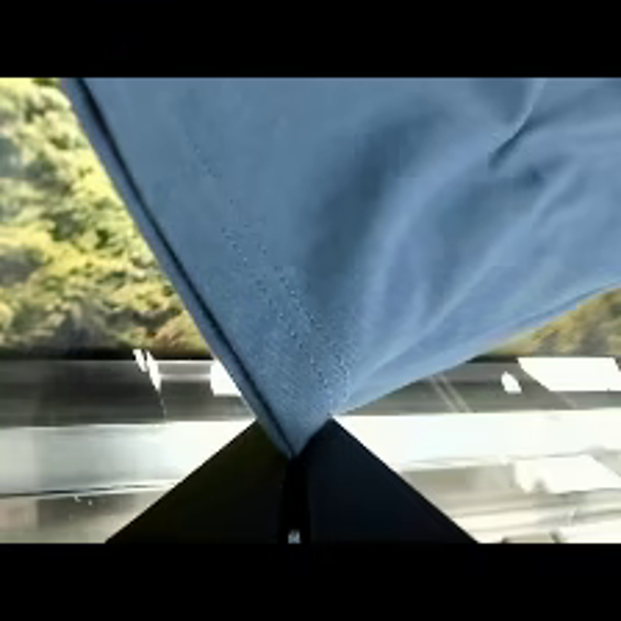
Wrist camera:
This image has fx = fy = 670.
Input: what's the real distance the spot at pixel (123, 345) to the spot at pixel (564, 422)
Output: Roughly 27.7 centimetres.
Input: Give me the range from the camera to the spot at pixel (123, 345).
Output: Depth: 27.8 centimetres.
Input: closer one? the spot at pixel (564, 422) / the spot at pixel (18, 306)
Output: Pretty sure it's the spot at pixel (18, 306).
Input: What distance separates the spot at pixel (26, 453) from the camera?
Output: The depth is 29.5 centimetres.
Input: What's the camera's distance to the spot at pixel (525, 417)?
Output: 39.5 centimetres from the camera.
